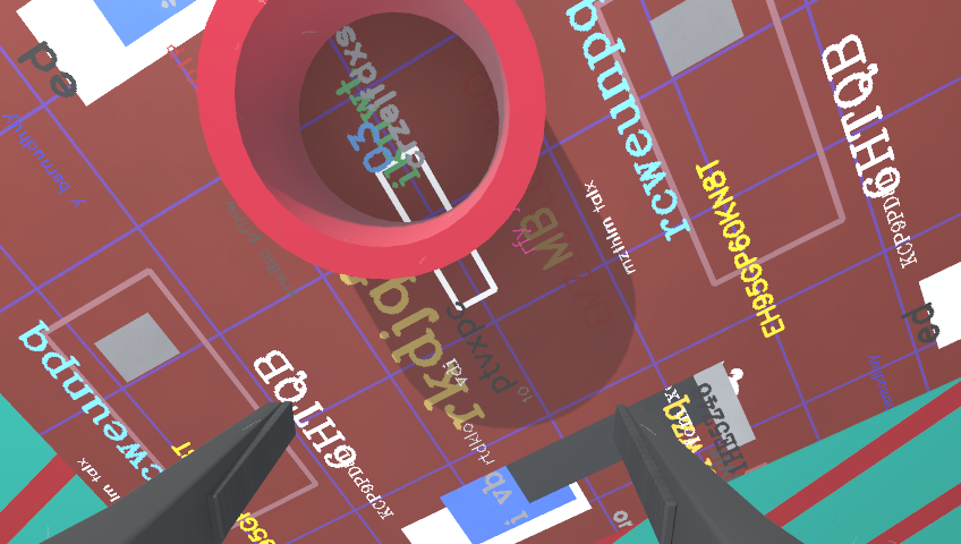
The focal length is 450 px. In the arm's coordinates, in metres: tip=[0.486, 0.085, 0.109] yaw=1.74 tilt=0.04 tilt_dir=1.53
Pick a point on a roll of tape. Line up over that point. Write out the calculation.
Roll of tape: pixel (279, 168)
Where the gripper would land: (458, 333)
Error right in the picture ≈ -0.057 m
Error up in the picture ≈ 0.071 m
Picture right, in the arm's axes = (cos(yaw), sin(yaw)) = (cos(1.74), sin(1.74)) = (-0.168, 0.986)
Picture up, in the arm's axes = (-sin(yaw), cos(yaw)) = (-0.986, -0.168)
Move = error right · picture right + error up · picture up = -0.057 · (-0.168, 0.986) + 0.071 · (-0.986, -0.168) = (-0.060, -0.068) m
Goal = tip + move = (0.486, 0.085) + (-0.060, -0.068) = (0.426, 0.017) m
Distance to move = √((-0.060)² + (-0.068)²) = 0.091 m
Already lined up (within 0.02 m)? 0.091 ≥ 0.02, so no
